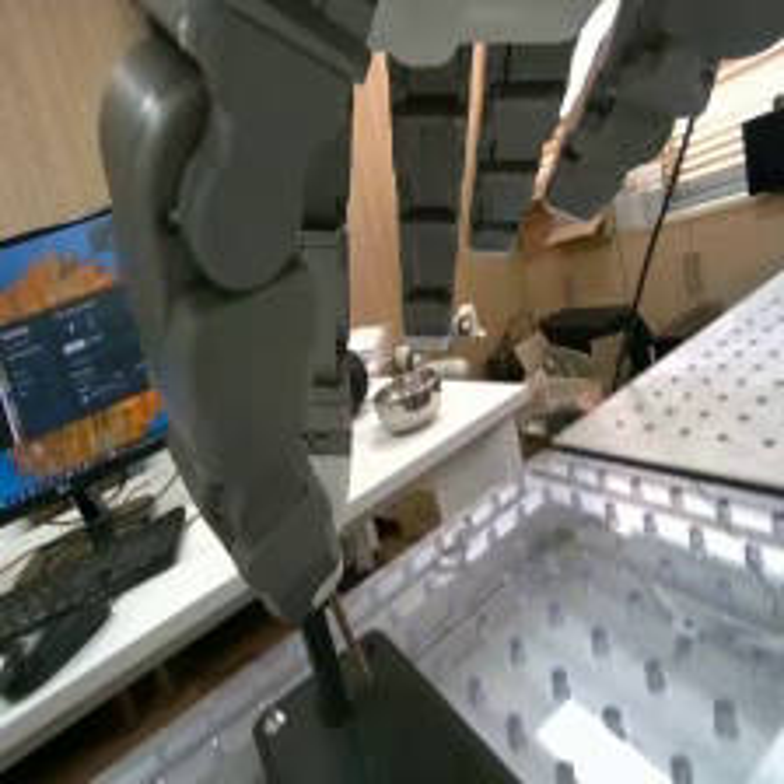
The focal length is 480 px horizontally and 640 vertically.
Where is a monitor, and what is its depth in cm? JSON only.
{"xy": [78, 404], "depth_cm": 79.9}
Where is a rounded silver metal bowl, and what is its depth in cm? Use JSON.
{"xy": [407, 404], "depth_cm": 74.4}
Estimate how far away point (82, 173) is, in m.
2.213
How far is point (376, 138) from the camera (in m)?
2.732
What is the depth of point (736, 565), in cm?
21.1
